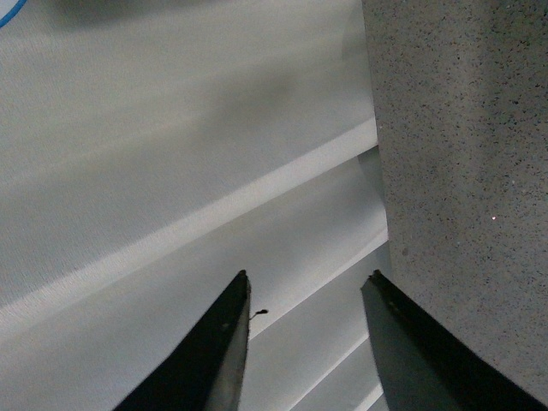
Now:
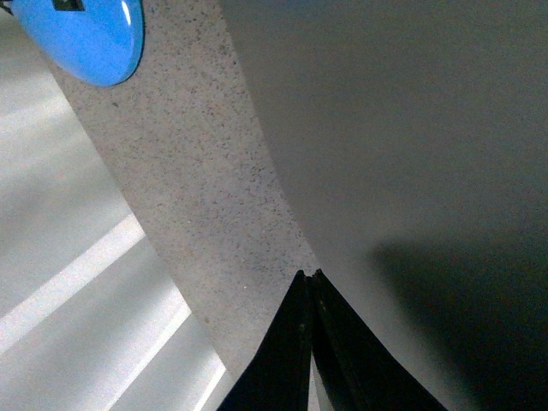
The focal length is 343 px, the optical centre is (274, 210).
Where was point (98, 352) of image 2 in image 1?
[311, 243]
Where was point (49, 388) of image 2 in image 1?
[272, 257]
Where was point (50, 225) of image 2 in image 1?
[311, 105]
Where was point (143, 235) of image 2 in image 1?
[376, 143]
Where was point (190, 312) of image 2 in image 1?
[387, 239]
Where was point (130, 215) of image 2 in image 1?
[371, 118]
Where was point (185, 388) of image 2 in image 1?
[359, 312]
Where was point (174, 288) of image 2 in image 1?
[382, 209]
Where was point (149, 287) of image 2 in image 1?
[363, 199]
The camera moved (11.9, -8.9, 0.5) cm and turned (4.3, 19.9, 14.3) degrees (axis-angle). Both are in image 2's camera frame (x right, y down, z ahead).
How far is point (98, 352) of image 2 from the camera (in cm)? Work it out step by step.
In image 1: (311, 243)
Lens distortion: small
Without the rotation = (311, 243) rotated by (-4.3, -19.9, -14.3) degrees = (202, 275)
Parallax in x = 202 - 98 = 104 px
Pixels from centre = 202 - 274 = -72 px
Depth = (focal length * move right - pixels from centre * move ahead) / parallax = (343 * 11.9 - (-72) * 0.5) / 104 = (4081.7 - (-36)) / 104 = 4117.7 / 104 = 39.6 cm
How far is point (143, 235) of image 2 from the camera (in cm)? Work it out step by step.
In image 1: (376, 143)
Lens distortion: small
Without the rotation = (376, 143) rotated by (-4.3, -19.9, -14.3) degrees = (239, 164)
Parallax in x = 239 - 143 = 96 px
Pixels from centre = 239 - 274 = -35 px
Depth = (focal length * move right - pixels from centre * move ahead) / parallax = (343 * 11.9 - (-35) * 0.5) / 96 = (4081.7 - (-17.5)) / 96 = 4099.2 / 96 = 42.7 cm
